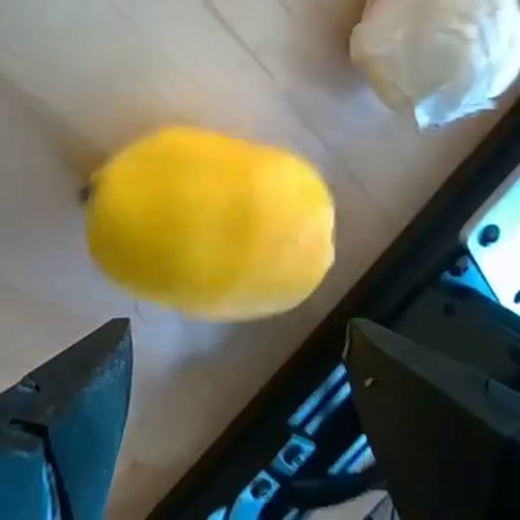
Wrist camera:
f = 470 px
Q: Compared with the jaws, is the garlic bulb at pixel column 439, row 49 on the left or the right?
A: right
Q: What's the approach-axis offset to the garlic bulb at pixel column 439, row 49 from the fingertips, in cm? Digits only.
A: 3.8
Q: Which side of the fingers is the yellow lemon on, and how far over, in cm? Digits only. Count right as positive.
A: -0.9
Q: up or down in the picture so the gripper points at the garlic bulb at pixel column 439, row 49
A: up
